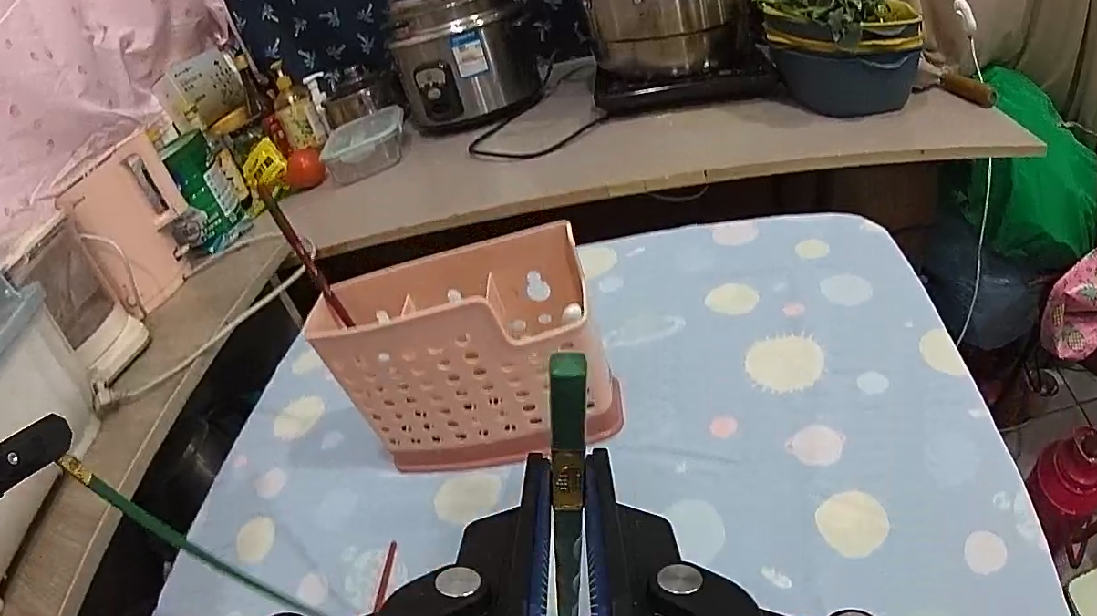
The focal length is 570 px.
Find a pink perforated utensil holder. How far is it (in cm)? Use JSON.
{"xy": [446, 355], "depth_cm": 34.7}
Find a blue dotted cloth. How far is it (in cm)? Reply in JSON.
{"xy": [811, 434], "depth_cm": 35.6}
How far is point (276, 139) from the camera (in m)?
1.02
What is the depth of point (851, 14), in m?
0.54
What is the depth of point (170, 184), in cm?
66.2
